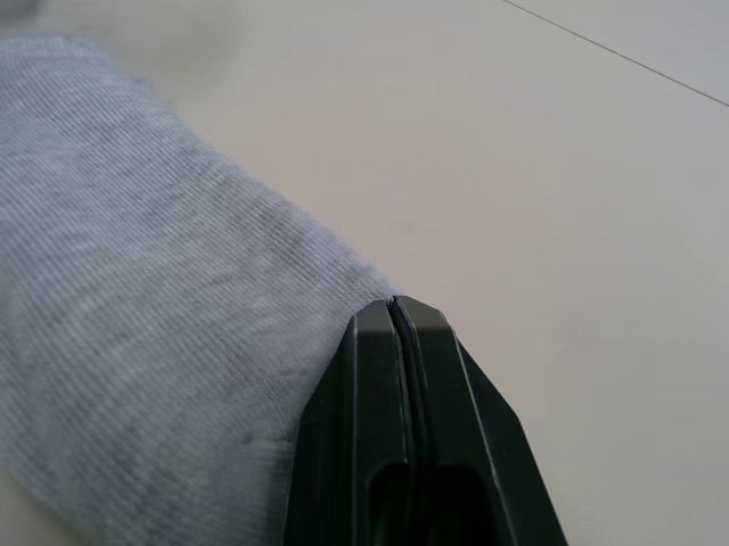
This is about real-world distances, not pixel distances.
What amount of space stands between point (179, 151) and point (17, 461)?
0.070 m

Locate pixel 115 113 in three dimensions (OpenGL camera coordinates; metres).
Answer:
(-0.061, 0.038, -0.108)

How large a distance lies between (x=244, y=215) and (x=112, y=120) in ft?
0.141

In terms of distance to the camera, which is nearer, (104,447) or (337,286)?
(104,447)

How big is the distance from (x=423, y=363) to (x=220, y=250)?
0.050 meters

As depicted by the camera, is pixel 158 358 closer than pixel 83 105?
Yes

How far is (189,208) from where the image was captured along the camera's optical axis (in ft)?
0.319

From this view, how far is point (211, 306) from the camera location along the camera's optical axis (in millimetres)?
83

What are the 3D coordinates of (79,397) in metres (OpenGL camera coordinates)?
(-0.044, -0.020, -0.068)

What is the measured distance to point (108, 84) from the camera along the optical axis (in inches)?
4.45

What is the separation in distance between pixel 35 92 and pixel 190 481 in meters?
0.100

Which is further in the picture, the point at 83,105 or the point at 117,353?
the point at 83,105

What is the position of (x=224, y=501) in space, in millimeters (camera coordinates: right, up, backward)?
(-20, -33, -63)

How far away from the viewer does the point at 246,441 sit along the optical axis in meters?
0.070

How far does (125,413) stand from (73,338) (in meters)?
0.017

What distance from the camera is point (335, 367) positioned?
0.068m

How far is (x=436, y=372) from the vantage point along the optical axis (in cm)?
6.6

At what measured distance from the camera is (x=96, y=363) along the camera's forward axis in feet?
0.233

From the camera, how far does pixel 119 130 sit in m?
0.106

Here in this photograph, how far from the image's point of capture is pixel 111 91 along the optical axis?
0.367 ft
